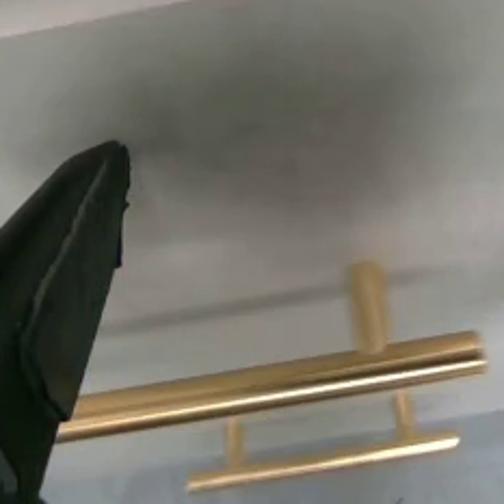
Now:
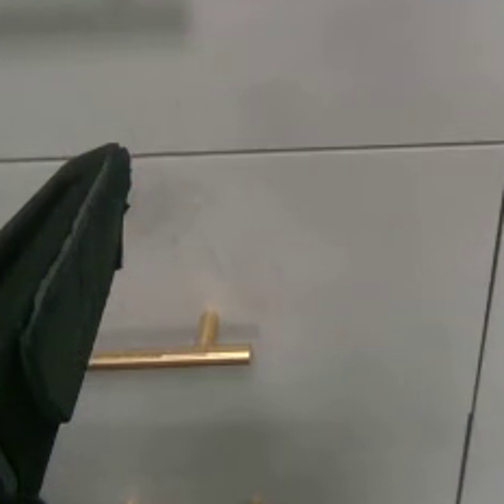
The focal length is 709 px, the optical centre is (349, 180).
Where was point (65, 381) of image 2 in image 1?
on the gripper
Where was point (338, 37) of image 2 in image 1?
out of view
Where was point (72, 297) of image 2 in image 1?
on the gripper
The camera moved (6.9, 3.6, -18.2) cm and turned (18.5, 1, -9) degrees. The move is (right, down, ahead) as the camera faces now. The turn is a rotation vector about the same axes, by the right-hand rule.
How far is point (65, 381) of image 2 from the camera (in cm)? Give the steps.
In image 1: it moves with the camera, so can't triangulate
Depth: about 9.3 cm
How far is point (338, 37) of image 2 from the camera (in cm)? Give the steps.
In image 1: out of view, so can't triangulate
Depth: about 30.7 cm
